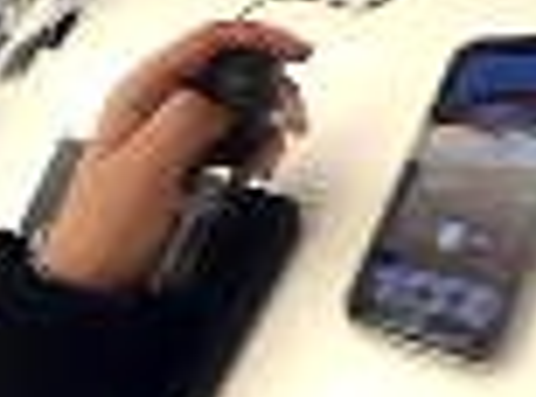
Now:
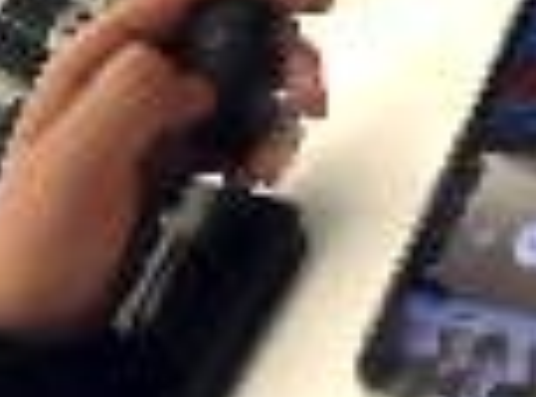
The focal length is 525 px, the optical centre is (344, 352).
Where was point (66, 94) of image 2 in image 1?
[132, 126]
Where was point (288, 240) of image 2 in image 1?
[284, 223]
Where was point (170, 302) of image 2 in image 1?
[193, 271]
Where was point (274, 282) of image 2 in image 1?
[275, 257]
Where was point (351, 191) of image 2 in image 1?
[330, 186]
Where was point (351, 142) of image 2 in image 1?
[328, 150]
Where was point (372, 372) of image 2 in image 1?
[355, 312]
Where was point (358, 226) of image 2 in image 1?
[338, 212]
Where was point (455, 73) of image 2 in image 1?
[406, 101]
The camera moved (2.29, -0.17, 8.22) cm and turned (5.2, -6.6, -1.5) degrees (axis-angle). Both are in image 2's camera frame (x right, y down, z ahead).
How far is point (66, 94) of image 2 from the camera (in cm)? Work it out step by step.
Same point in image 1: (132, 126)
Lens distortion: too large to triangulate
Depth ≈ 16.2 cm
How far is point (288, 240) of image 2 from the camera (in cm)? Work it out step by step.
Same point in image 1: (284, 223)
Lens distortion: small
Without the rotation = (284, 223) rotated by (-5.2, 6.6, 1.5) degrees = (348, 273)
Shift in x = 348 - 288 = 60 px
Pixels from centre = 348 - 344 = 4 px
Depth = (focal length × move right - pixels from centre × move ahead) / shift = (525 × 2.29 - 4 × 8.22) / 60 = (1202.25 - 32.88) / 60 = 1169.37 / 60 = 19.5 cm
